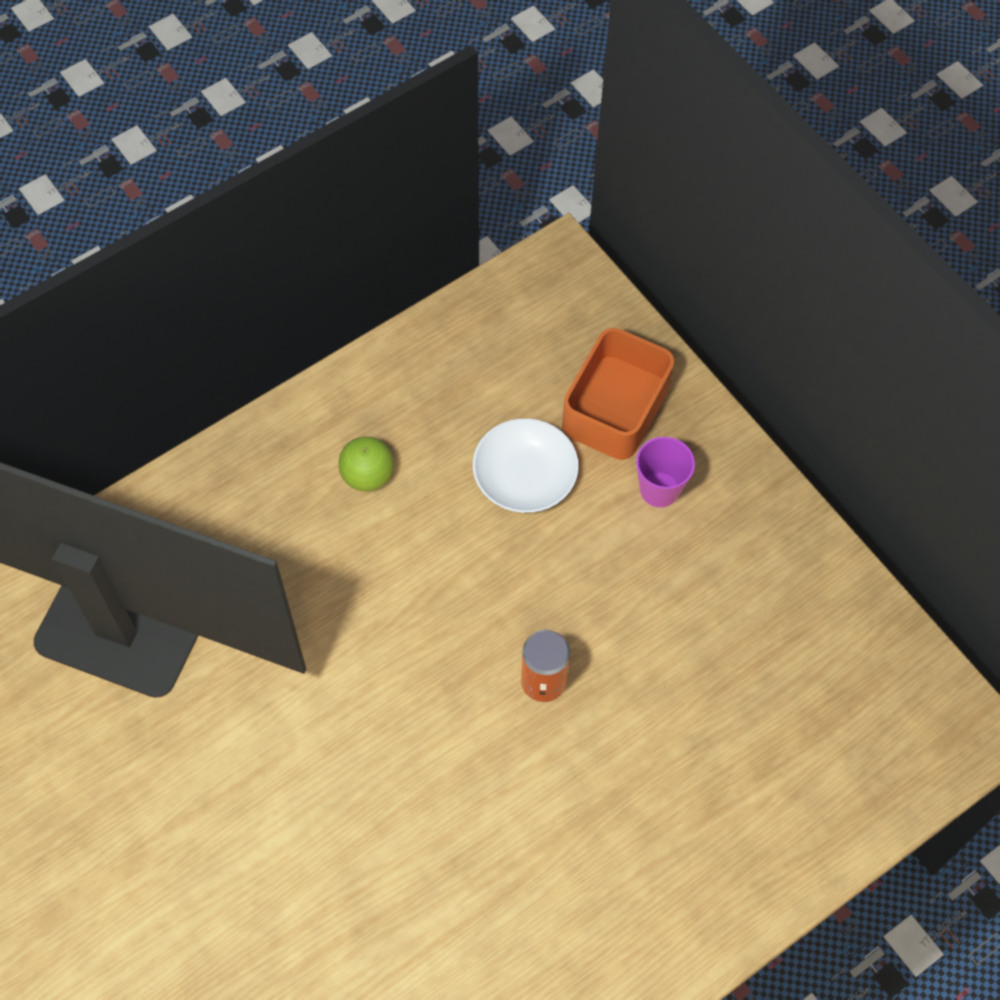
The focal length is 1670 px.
Camera distance of the surface at x=624, y=345 (metres)? Just the number.
Answer: 2.59
What is the distance between the camera and the bowl @ x=525, y=465 (metres)? Just the number.
Answer: 2.55
Which is nearer to the camera, would you say: the bin @ x=617, y=393 or the monitor @ x=138, y=587?
Answer: monitor
From this vantage point, how far off is the can @ x=545, y=665 (metres)? Just the number.
Answer: 2.28
Checking: how far is the surface at x=552, y=481 from my camera right now (metres)? Just the number.
Answer: 2.53
